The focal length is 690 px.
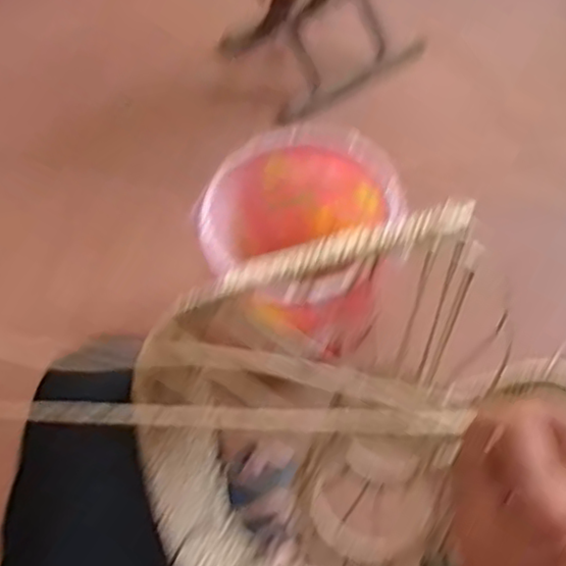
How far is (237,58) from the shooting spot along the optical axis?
133.8 centimetres

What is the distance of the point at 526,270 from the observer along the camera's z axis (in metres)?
1.031

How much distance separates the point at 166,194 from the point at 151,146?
0.326 feet

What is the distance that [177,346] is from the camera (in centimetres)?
46.2

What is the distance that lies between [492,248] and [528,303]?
0.350ft

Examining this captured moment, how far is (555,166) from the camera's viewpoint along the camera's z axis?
110.5cm

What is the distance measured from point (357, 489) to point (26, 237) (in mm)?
786

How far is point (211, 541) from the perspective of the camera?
59.2 centimetres

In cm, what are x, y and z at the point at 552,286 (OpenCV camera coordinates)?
(41.9, 0.5, 101.3)

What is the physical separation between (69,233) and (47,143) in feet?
0.573

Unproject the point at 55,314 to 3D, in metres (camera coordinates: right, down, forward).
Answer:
(-0.338, 0.047, 1.120)

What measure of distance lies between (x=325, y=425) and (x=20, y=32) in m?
1.152

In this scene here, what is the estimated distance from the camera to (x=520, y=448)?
0.367 metres

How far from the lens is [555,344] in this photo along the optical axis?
97.3 cm

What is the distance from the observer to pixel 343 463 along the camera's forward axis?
1.935 feet

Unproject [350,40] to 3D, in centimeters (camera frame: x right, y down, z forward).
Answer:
(13.4, -46.4, 129.6)

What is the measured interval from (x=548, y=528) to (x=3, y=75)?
1.208 m

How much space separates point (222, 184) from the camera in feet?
2.960
